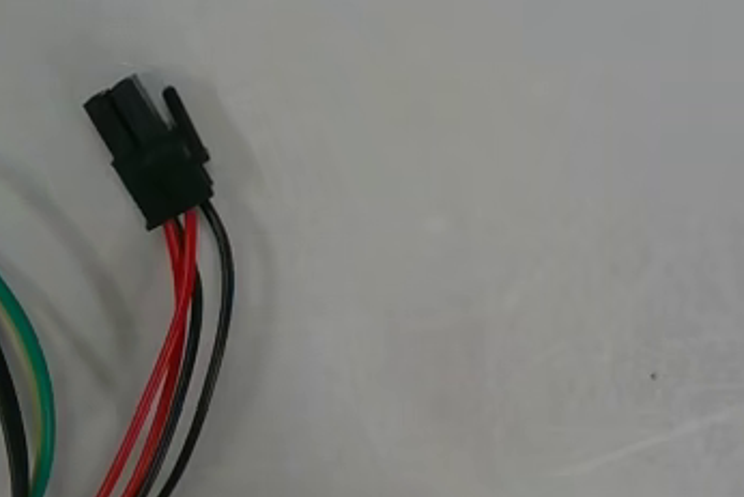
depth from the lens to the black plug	164 mm
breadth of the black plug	18 mm
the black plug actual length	27 mm
